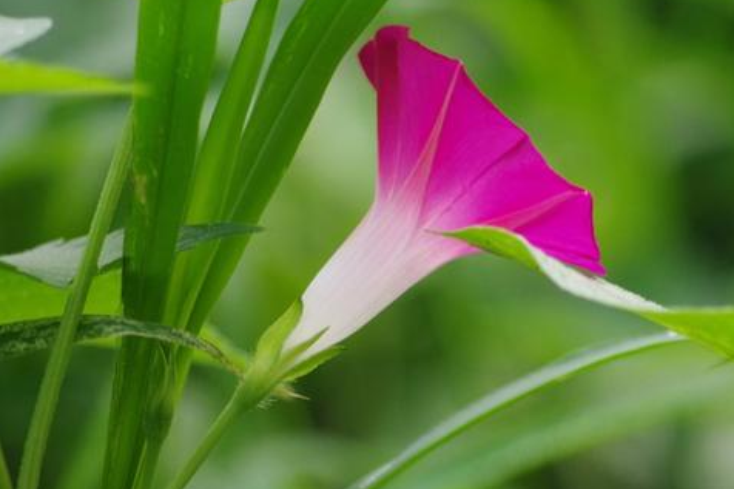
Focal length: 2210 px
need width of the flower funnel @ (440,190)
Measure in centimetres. 5.4 cm
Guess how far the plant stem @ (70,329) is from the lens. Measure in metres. 0.353 m
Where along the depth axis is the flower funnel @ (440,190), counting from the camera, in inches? 15.6 in
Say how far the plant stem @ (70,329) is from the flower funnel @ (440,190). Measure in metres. 0.077 m
